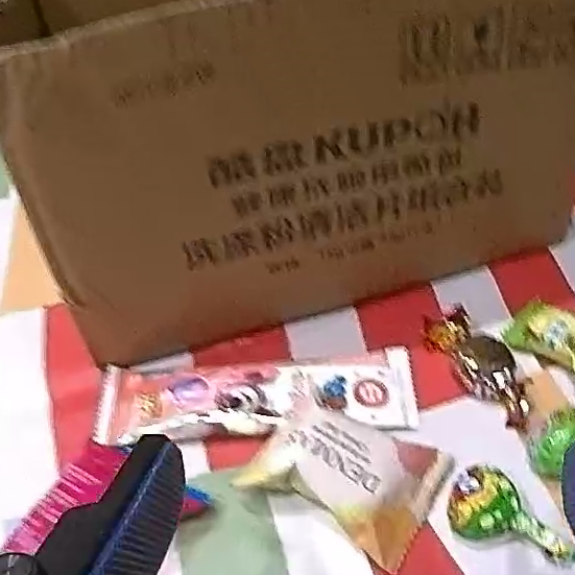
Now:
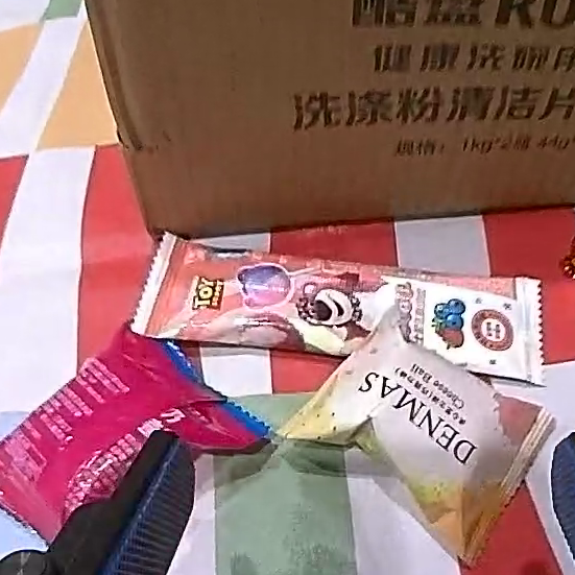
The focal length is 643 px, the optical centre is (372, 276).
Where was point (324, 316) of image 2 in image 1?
[238, 407]
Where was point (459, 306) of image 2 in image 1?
[342, 380]
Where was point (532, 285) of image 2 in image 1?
[401, 351]
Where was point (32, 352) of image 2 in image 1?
[24, 471]
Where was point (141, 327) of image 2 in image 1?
[103, 438]
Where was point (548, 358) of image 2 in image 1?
[422, 405]
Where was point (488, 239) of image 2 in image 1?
[361, 323]
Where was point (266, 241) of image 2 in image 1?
[187, 359]
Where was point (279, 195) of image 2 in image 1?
[190, 321]
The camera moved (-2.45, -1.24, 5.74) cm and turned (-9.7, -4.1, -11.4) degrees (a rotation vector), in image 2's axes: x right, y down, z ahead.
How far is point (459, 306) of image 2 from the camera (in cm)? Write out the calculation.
Match in image 1: (342, 380)
Lens distortion: small
Without the rotation = (342, 380) rotated by (9.7, 4.1, 11.4) degrees = (379, 268)
Disparity in x = 379 - 459 = -80 px
Pixels from centre = 379 - 372 = 7 px
Depth = (focal length * move right - pixels from centre * move ahead) / disparity = (643 * (-2.45) - 7 * 5.74) / (-80) = (-1575.35 - 40.18) / (-80) = -1615.53 / (-80) = 20.2 cm
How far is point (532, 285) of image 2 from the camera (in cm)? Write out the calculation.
Match in image 1: (401, 351)
Lens distortion: small
Without the rotation = (401, 351) rotated by (9.7, 4.1, 11.4) degrees = (442, 251)
Disparity in x = 442 - 532 = -90 px
Pixels from centre = 442 - 372 = 70 px
Depth = (focal length * move right - pixels from centre * move ahead) / disparity = (643 * (-2.45) - 70 * 5.74) / (-90) = (-1575.35 - 401.8) / (-90) = -1977.15 / (-90) = 22.0 cm
